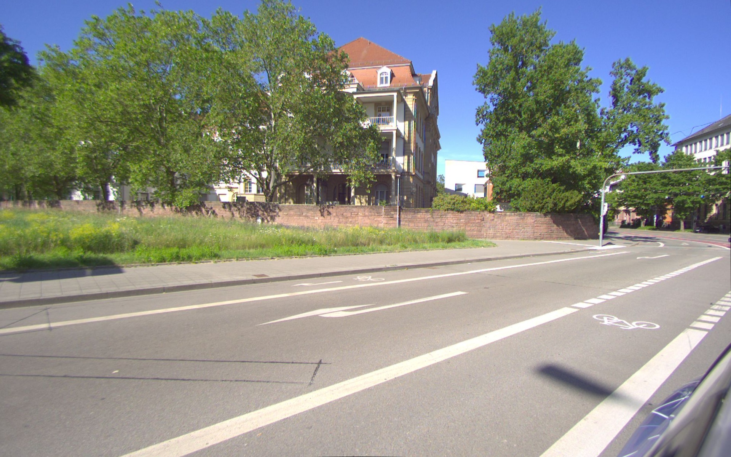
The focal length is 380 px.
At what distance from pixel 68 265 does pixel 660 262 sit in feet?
67.5

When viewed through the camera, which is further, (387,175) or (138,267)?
(387,175)

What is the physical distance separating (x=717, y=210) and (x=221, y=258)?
316 feet

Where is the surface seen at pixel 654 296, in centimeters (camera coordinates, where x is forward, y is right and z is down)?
(807, 627, 149)

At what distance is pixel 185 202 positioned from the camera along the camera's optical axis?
32485 millimetres

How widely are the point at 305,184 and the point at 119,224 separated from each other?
28.8m

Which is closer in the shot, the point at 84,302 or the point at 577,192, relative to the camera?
the point at 84,302

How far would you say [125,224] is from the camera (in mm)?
14600

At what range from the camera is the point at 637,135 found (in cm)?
3143

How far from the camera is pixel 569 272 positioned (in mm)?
12062

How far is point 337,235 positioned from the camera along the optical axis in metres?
16.8

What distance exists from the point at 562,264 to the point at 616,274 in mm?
2737

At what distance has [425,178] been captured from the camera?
173 feet

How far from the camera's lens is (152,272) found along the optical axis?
370 inches

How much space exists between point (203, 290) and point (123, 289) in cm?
149

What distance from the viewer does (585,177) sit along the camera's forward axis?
32050 millimetres

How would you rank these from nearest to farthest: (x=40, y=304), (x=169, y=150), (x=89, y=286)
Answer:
(x=40, y=304) → (x=89, y=286) → (x=169, y=150)

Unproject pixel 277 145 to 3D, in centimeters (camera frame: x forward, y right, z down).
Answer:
(2706, -597, -540)

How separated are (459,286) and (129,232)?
11004 millimetres

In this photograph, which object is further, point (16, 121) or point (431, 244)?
point (16, 121)

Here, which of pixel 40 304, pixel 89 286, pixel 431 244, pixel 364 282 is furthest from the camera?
pixel 431 244

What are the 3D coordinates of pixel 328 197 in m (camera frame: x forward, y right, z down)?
(44.65, -3.75, -3.05)

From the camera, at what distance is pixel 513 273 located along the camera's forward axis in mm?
11667
